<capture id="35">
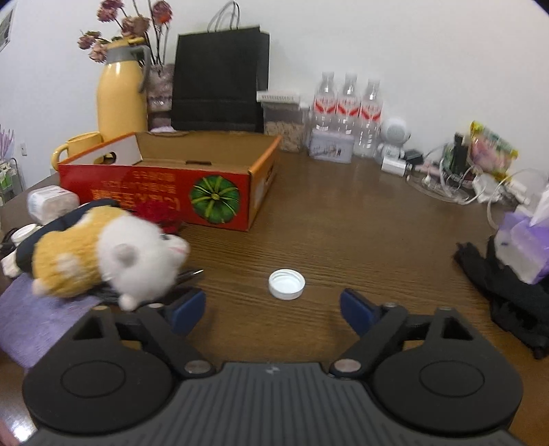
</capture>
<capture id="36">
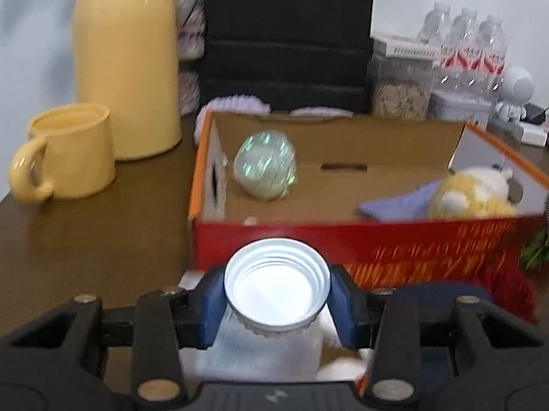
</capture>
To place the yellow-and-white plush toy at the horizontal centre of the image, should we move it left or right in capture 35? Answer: right
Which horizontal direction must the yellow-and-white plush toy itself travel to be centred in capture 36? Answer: left
